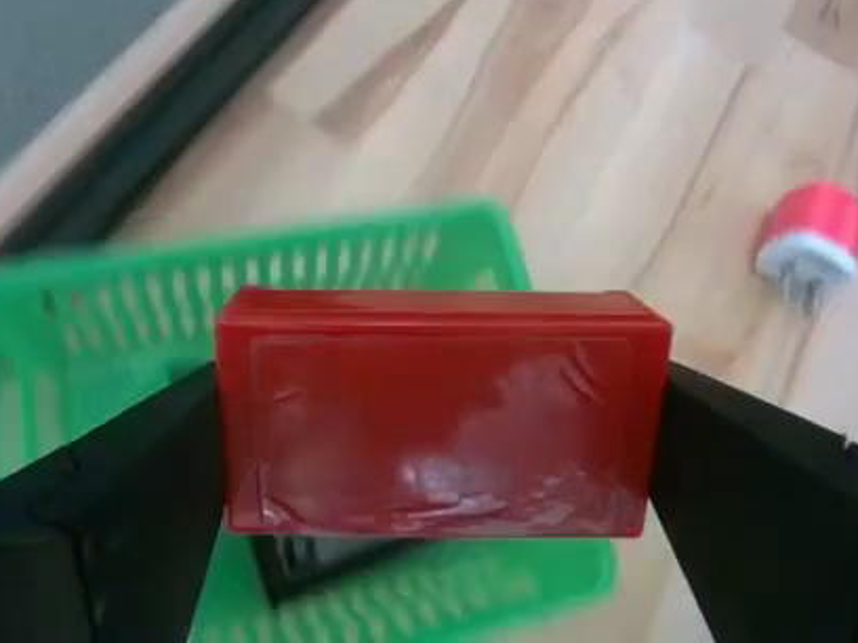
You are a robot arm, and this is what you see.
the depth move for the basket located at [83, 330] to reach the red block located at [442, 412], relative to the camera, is closer
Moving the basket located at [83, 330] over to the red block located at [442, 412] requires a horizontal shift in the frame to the right.
